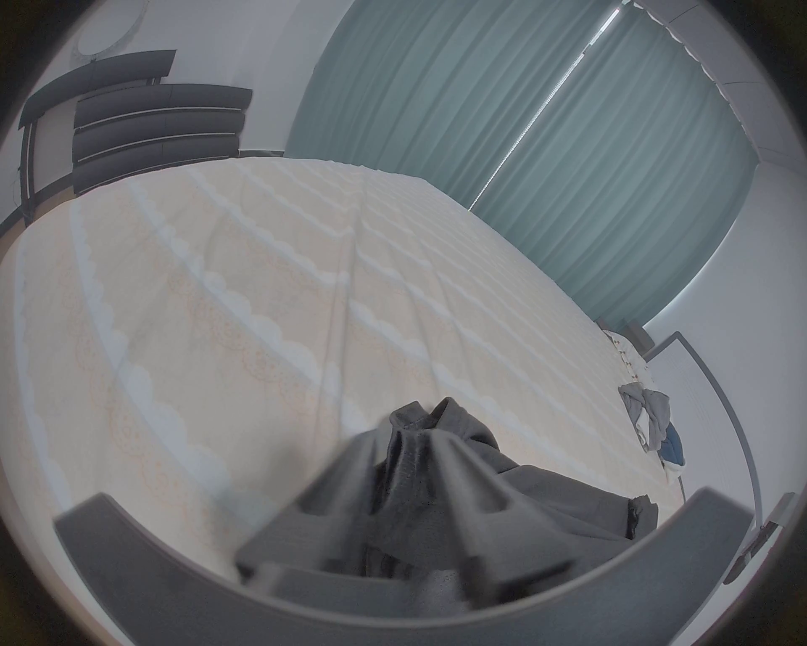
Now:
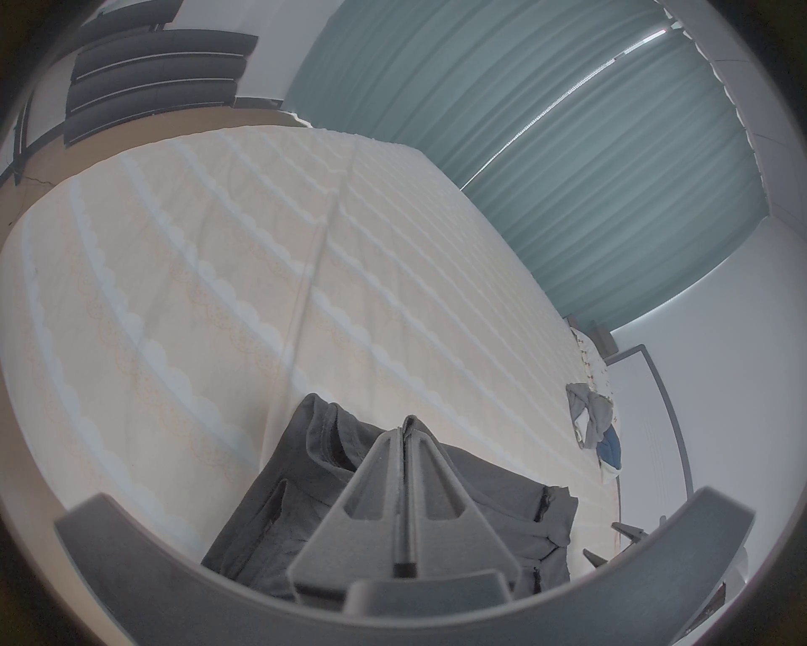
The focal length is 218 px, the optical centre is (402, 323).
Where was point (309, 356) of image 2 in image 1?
[355, 381]
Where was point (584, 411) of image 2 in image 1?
[642, 412]
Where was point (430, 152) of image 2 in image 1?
[432, 180]
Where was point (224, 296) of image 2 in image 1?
[236, 310]
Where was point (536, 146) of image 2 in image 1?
[533, 154]
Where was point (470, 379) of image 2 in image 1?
[539, 392]
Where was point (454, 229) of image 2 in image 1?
[476, 242]
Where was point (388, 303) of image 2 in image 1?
[437, 314]
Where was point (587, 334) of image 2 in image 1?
[621, 333]
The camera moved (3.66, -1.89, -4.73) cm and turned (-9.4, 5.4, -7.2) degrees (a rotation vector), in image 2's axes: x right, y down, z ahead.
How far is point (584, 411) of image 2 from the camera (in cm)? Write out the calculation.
Match in image 1: (642, 412)
Lens distortion: too large to triangulate
Depth: about 54.6 cm
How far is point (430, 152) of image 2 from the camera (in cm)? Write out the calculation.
Match in image 1: (432, 180)
Lens distortion: too large to triangulate
Depth: about 118.3 cm
